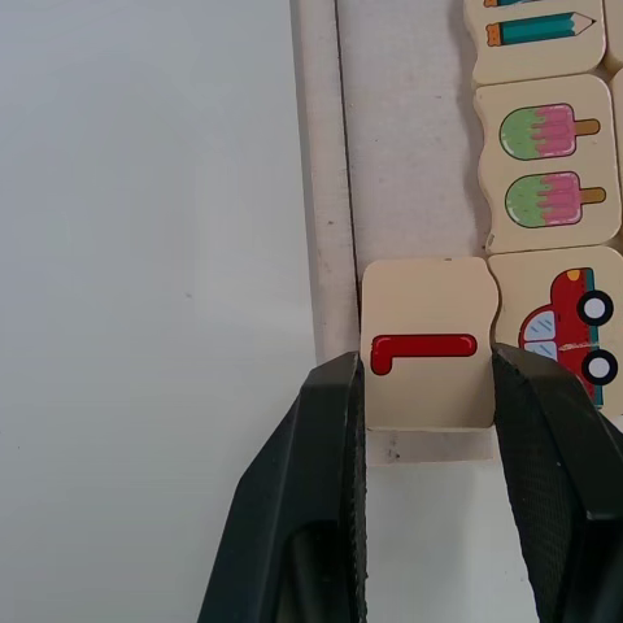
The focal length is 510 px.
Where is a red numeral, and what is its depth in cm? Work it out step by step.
Pixel: (432, 344)
Edge pixels: (371, 355), (475, 352)
Apparent size = sqrt((475 - 371)^2 + (355 - 352)^2) = 104 px
True size: about 2.0 cm
Depth = focal length * true size / apparent size = 510 * 2.0 / 104 = 9.8 cm
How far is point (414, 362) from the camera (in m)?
0.100
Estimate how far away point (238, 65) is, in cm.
11.5
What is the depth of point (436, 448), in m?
0.112
